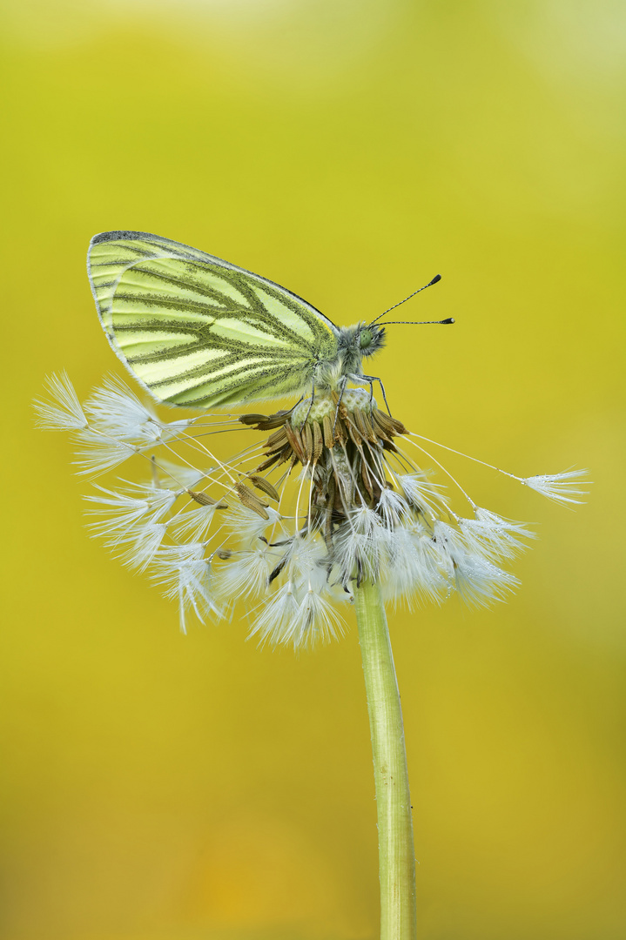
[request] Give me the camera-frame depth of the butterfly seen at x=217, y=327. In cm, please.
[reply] It's roughly 8 centimetres from the lens.
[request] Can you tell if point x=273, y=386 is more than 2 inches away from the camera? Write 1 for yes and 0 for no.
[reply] 1
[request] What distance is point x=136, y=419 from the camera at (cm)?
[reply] 9 centimetres.
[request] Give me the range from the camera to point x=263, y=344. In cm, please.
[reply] The camera is 8 centimetres from point x=263, y=344.
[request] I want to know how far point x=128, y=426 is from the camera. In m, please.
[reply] Maybe 0.09 metres.
